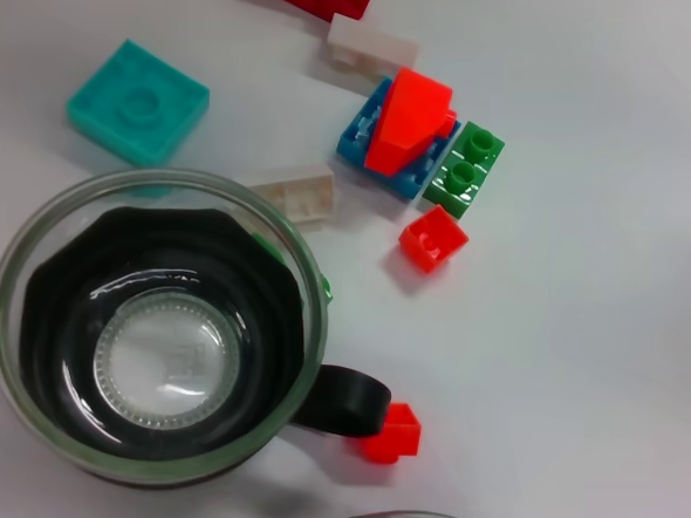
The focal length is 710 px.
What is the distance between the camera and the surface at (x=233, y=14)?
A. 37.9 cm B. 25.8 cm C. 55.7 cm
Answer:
B
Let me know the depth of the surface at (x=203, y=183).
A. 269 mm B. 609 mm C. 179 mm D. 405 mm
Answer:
C
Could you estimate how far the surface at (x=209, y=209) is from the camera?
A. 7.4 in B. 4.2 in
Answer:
A
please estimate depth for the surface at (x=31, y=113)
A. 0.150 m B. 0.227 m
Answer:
B
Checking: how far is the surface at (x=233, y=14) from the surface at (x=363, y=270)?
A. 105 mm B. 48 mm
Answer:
A
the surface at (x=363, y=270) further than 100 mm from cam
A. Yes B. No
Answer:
A
